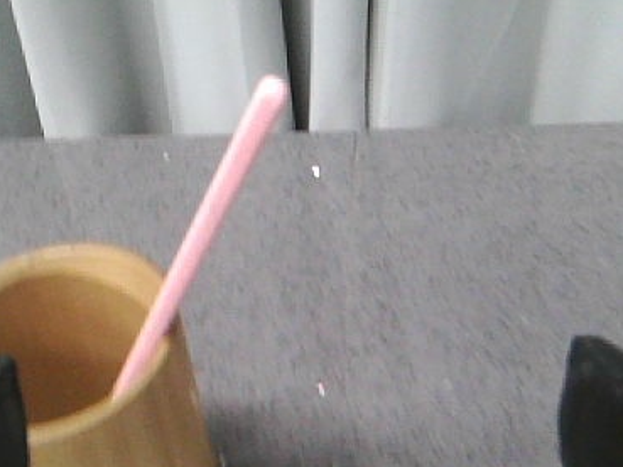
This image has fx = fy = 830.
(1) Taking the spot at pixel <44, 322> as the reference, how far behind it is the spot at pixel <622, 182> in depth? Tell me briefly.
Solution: Around 22.7 centimeters, I think.
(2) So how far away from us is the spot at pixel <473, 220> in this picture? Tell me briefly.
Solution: 49.6 centimeters, roughly.
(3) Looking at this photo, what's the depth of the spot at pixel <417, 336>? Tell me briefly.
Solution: Around 42.4 centimeters.
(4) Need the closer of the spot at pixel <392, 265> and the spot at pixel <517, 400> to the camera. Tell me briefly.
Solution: Going with the spot at pixel <517, 400>.
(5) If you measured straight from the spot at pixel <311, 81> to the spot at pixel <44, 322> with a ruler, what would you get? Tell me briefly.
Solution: Estimated: 33.3 centimeters.
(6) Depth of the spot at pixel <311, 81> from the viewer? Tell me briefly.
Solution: Depth: 57.7 centimeters.
